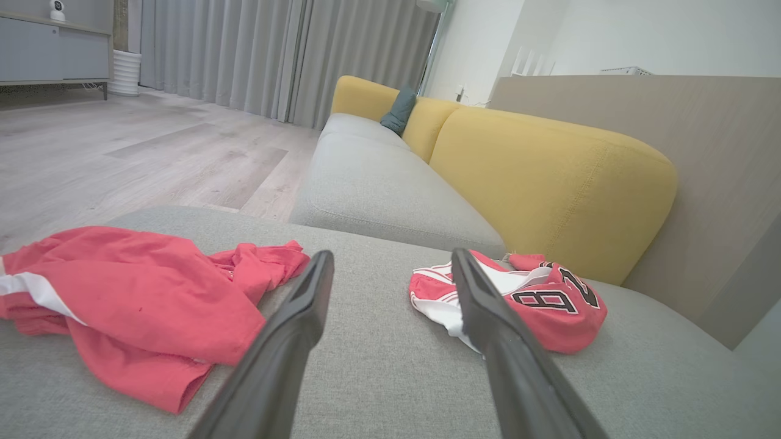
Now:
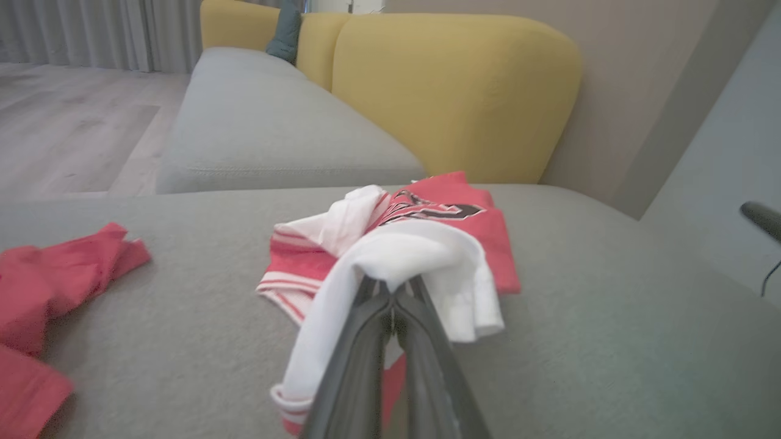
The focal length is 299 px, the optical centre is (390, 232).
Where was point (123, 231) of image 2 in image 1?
[301, 248]
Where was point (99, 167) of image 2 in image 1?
[236, 190]
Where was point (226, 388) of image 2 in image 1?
[357, 368]
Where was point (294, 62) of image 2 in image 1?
[401, 134]
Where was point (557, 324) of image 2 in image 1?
[615, 409]
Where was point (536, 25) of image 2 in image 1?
[634, 143]
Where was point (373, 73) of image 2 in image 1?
[471, 156]
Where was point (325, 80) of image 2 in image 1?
[426, 154]
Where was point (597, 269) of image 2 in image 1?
[665, 377]
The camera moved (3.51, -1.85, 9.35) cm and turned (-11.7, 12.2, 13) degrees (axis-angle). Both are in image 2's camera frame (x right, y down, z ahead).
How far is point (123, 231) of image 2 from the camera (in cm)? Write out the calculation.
Same point in image 1: (301, 248)
Lens distortion: too large to triangulate
Depth ≈ 23.4 cm
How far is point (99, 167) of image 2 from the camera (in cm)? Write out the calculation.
Same point in image 1: (236, 190)
Lens distortion: too large to triangulate
Depth ≈ 109.3 cm
